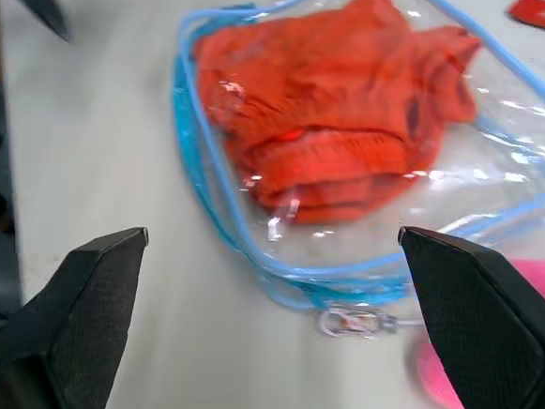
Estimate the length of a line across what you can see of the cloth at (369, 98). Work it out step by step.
Actual span ≈ 16.0 cm
Edges: (224, 143), (464, 70)
Span in pixels = √((464 - 224)² + (143 - 70)²) = 251 px
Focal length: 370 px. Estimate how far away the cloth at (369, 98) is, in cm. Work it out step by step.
Distance = focal length × actual span / span in pixels = 370 × 16.0 / 251 = 23.6 cm
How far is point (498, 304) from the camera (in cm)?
6.4
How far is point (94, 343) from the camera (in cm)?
6.7
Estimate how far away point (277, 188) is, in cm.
21.1
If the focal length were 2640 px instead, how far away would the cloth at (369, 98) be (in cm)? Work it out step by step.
Distance = focal length × actual span / span in pixels = 2640 × 16.0 / 251 = 168.3 cm
